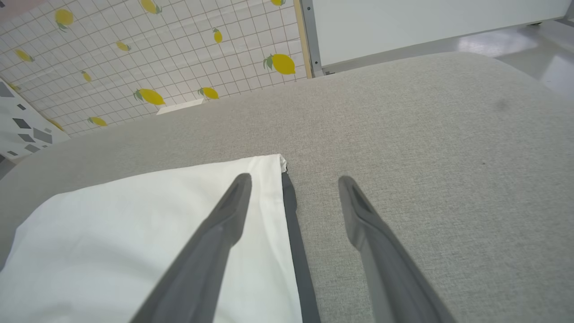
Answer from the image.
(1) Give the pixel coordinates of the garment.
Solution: (134,233)
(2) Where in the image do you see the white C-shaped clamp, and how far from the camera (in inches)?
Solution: I can't tell, because I don't see any white C-shaped clamp.
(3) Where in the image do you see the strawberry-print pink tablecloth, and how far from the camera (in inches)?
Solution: I don't see a strawberry-print pink tablecloth.
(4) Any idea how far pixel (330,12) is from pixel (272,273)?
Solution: about 36.7 inches
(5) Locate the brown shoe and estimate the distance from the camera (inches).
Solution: I don't see the brown shoe anywhere in the frame.
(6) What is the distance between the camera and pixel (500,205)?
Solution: about 7.1 inches
